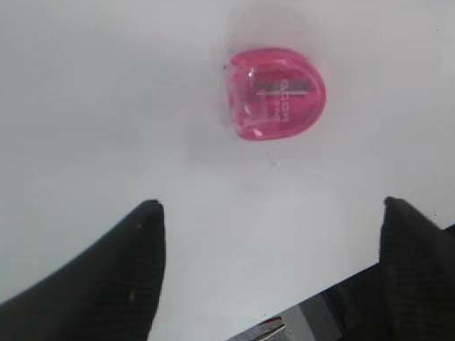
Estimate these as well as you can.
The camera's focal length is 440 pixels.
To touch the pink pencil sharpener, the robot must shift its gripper zero centimetres right, two centimetres up and seven centimetres forward.
